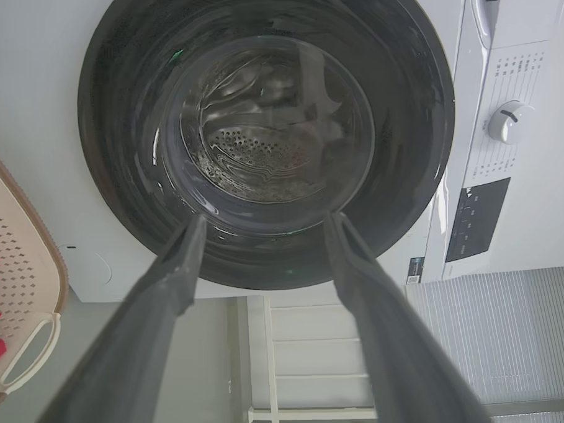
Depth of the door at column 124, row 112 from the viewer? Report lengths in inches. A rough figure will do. 15 inches
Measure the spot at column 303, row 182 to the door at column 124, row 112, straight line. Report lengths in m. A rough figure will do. 0.29 meters
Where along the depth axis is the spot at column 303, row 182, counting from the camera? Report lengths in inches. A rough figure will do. 20 inches
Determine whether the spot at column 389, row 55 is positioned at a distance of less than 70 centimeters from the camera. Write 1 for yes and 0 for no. 1
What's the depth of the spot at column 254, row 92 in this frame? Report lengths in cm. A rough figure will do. 44 centimeters
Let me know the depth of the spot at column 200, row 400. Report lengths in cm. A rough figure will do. 123 centimeters
